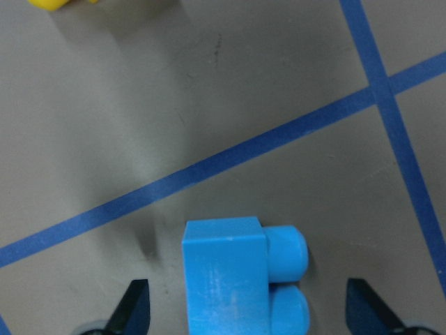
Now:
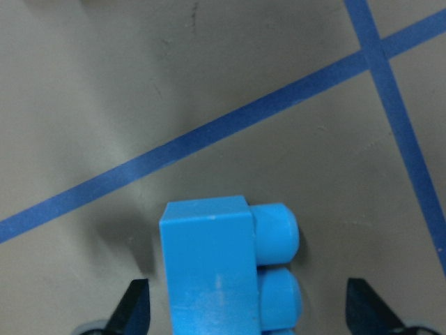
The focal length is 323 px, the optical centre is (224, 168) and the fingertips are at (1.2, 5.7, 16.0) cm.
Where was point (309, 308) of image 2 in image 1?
[316, 323]
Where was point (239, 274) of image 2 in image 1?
[252, 291]
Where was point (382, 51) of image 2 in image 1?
[389, 88]
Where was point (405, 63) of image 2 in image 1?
[409, 99]
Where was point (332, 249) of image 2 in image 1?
[339, 269]
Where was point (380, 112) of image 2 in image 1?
[386, 143]
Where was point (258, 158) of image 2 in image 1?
[271, 183]
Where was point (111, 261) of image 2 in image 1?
[132, 273]
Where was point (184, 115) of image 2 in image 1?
[204, 142]
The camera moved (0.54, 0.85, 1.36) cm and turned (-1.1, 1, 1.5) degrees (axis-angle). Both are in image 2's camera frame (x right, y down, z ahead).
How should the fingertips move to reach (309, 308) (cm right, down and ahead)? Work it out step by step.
In image 1: (316, 323)
Lens distortion: small
With the camera's turn undone = (316, 323) rotated by (1.1, -1, -1.5) degrees = (313, 312)
Shift in x = 313 - 309 = 4 px, too small to triangulate
Estimated depth ~ 17.1 cm
Right of the camera = (x - centre x) * depth / focal length = (309 - 224) * 17.1 / 323 = 4.5 cm
Down from the camera = (y - centre y) * depth / focal length = (308 - 168) * 17.1 / 323 = 7.4 cm
From the fingertips = (right, down, depth) - fingertips = (4.5, 7.4, 17.1) - (1.2, 5.7, 16.0) = (3.3, 1.7, 1.1) cm
Would the fingertips close on that exact spot? no
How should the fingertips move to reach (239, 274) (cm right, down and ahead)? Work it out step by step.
In image 1: (252, 291)
Lens distortion: small
With the camera's turn undone = (252, 291) rotated by (1.1, -1, -1.5) degrees = (249, 283)
Shift in x = 249 - 239 = 10 px
Pixels from centre = 249 - 224 = 25 px
Depth = (focal length * move right - pixels from centre * move ahead) / shift = (323 * 0.54 - 25 * 1.36) / 10 = (174.42 - 34) / 10 = 140.42 / 10 = 14.0 cm
Right of the camera = (x - centre x) * depth / focal length = (239 - 224) * 14.0 / 323 = 0.7 cm
Down from the camera = (y - centre y) * depth / focal length = (274 - 168) * 14.0 / 323 = 4.6 cm
From the fingertips = (right, down, depth) - fingertips = (0.7, 4.6, 14.0) - (1.2, 5.7, 16.0) = (-0.5, -1.1, -2.0) cm
Would the fingertips close on that exact spot? maybe
